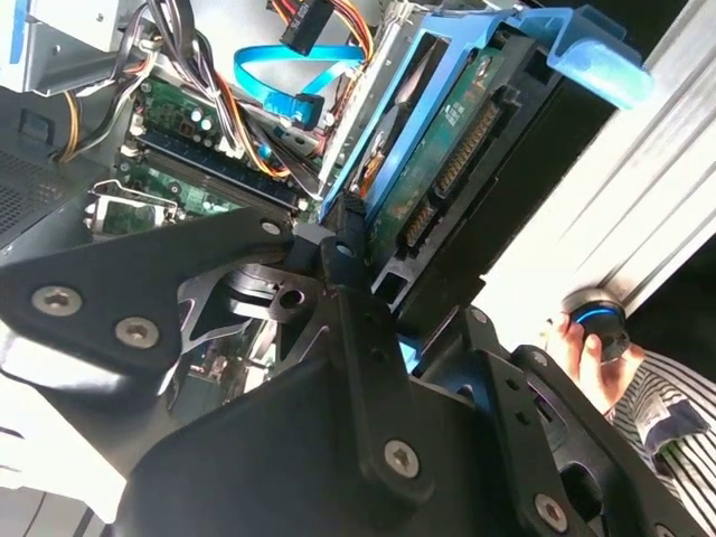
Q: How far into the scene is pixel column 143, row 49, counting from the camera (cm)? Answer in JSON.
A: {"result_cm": 30.1}
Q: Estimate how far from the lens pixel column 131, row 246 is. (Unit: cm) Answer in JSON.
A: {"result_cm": 8.3}
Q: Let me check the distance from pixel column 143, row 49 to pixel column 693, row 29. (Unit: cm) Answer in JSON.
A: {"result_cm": 41.4}
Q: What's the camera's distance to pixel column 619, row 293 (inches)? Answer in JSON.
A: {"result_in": 18.7}
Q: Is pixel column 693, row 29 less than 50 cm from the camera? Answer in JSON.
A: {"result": true}
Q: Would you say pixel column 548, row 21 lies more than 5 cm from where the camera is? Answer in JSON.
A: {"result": true}
